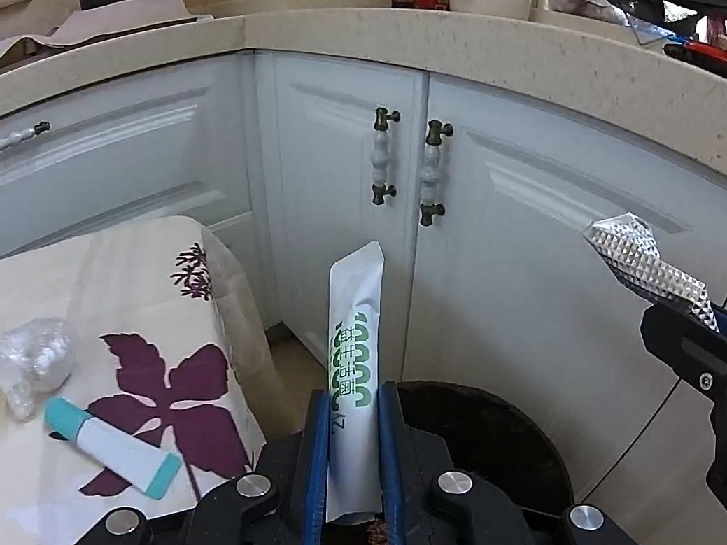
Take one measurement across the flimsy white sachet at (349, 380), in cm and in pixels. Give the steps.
Actual span ~ 1.4 cm
Opposite edges: (328, 380), (377, 381)
Apparent span = sqrt((377 - 328)**2 + (381 - 380)**2) = 49 px
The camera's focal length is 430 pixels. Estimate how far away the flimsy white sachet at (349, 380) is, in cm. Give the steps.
Distance = focal length * actual span / apparent span = 430 * 1.4 / 49 = 12.3 cm
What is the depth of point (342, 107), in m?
0.524
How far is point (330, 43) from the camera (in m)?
0.455
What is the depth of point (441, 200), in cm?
45.6
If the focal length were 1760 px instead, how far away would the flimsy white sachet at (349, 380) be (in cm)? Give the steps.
Distance = focal length * actual span / apparent span = 1760 * 1.4 / 49 = 50.3 cm
